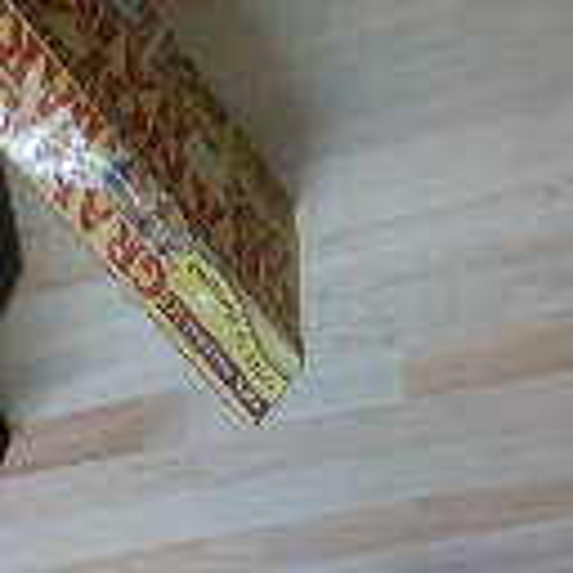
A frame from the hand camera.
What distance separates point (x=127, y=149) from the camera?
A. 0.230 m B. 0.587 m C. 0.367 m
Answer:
A. 0.230 m
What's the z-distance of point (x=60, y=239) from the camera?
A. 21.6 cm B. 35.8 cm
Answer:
B. 35.8 cm
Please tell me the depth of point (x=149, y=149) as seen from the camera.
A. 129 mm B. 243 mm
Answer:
B. 243 mm
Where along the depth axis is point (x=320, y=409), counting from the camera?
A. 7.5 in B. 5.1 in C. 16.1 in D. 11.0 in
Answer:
C. 16.1 in
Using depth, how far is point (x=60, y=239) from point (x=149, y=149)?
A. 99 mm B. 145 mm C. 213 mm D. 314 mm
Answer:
B. 145 mm
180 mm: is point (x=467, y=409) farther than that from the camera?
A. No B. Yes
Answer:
B. Yes
